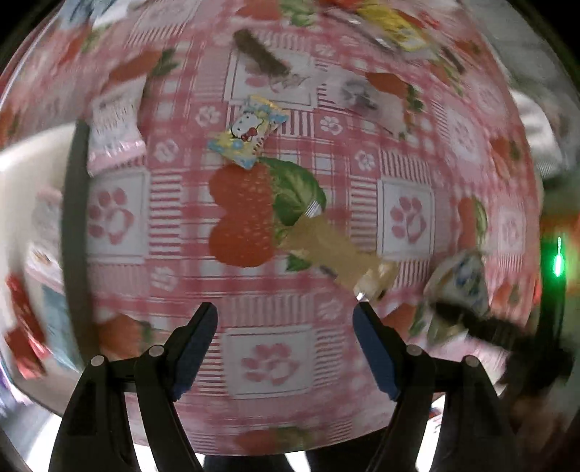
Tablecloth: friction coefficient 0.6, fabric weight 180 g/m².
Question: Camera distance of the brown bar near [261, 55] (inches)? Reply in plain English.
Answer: Somewhere near 5.8 inches.

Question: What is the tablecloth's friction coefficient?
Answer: 0.6

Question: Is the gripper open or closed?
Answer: The gripper is open.

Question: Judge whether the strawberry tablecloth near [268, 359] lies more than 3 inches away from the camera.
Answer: yes

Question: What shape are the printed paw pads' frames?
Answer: The paw prints are framed by rectangular or square patches.

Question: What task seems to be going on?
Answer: The gripper seems to be picking up small packets from the table and sorting them into a bin.

